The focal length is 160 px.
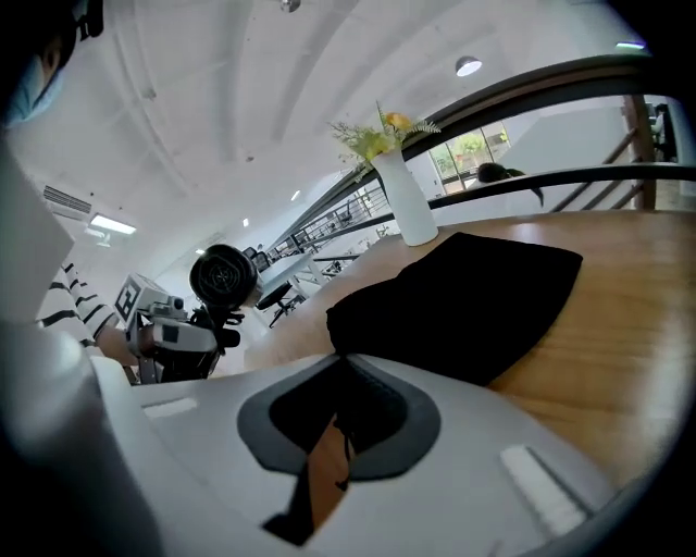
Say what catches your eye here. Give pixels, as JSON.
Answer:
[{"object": "hair dryer", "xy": [223, 276]}, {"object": "bag", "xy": [458, 300]}]

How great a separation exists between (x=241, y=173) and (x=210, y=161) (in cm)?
81.5

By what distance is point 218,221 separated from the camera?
11.624 feet

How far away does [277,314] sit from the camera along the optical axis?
94.14 inches

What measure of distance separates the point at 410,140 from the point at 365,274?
1.299 ft

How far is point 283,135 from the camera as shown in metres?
3.29

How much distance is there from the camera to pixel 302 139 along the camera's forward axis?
3.65m

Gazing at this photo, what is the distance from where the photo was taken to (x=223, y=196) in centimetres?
331.2

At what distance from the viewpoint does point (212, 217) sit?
133.92 inches

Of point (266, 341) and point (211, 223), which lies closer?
point (266, 341)

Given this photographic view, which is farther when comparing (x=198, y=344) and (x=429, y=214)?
(x=429, y=214)

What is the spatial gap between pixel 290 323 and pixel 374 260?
28.6 cm

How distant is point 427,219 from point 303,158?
4945 millimetres

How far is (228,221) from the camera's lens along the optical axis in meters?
3.72

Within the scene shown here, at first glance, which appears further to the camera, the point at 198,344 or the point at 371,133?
the point at 371,133

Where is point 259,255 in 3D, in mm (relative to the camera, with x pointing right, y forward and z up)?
(-1260, 2264, 281)

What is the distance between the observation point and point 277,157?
3568 mm

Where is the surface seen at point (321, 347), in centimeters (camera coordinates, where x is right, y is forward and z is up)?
(-4.0, 26.5, -12.5)
